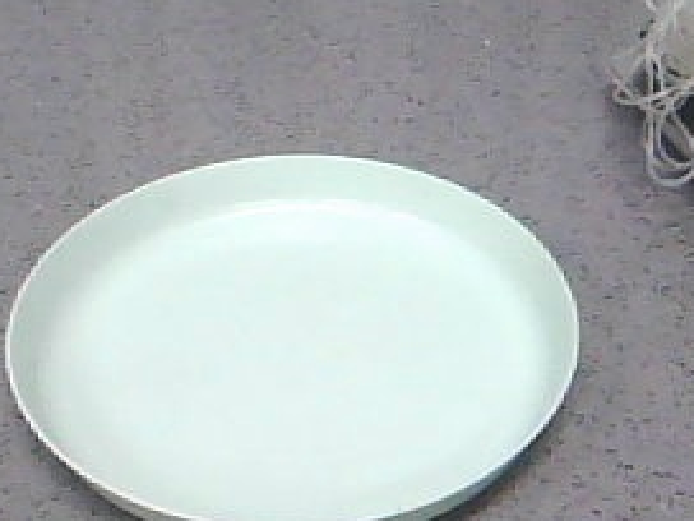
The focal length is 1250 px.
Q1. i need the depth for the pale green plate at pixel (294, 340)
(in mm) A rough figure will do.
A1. 420 millimetres.

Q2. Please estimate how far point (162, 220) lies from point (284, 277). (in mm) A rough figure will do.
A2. 52 millimetres.

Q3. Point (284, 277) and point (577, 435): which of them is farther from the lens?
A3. Point (284, 277).

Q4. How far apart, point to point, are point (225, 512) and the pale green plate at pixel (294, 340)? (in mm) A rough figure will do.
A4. 81 millimetres.

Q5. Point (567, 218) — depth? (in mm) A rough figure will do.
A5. 480 millimetres.

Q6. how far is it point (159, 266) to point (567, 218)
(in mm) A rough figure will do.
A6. 156 millimetres.

